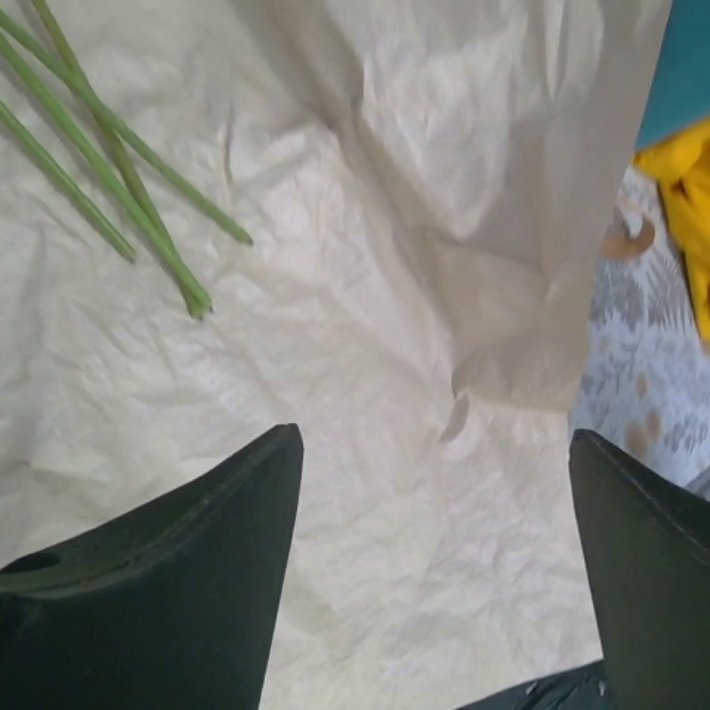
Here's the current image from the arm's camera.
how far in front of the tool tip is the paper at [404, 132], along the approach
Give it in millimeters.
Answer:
approx. 195 millimeters
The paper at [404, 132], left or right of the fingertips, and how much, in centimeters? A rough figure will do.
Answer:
2 centimeters left
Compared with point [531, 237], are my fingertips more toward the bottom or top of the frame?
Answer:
bottom
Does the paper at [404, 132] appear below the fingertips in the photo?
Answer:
no
